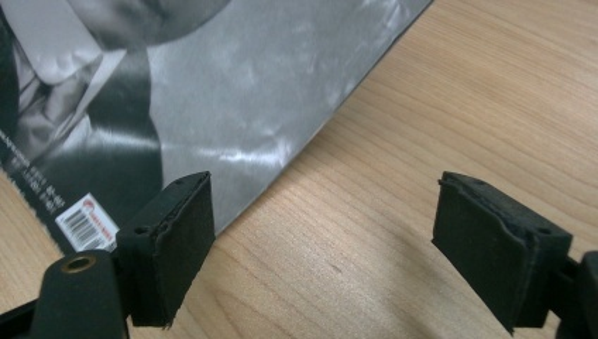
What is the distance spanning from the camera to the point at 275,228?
0.404 feet

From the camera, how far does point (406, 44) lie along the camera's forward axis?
174 millimetres

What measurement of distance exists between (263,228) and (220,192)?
23 mm

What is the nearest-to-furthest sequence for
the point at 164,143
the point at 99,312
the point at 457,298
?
the point at 99,312 < the point at 457,298 < the point at 164,143

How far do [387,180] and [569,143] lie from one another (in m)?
0.087

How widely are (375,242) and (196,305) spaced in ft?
0.231

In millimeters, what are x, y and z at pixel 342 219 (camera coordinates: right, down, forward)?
(18, 20, 124)

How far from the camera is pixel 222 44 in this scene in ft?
0.420

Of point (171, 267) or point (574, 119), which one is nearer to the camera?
point (171, 267)

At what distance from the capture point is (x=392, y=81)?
0.526 ft

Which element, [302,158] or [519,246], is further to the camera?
[302,158]

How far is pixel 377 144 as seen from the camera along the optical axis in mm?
141

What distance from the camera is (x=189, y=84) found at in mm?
132

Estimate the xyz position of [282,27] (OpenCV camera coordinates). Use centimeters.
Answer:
(-0.6, -5.6, 12.2)

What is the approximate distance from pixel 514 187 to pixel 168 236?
0.135 metres

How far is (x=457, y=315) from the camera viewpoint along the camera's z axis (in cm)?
10.6

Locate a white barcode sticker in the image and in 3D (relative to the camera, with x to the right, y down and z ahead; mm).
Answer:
(86, 219), at (-86, 21, 124)

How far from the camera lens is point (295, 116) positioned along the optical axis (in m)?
0.125
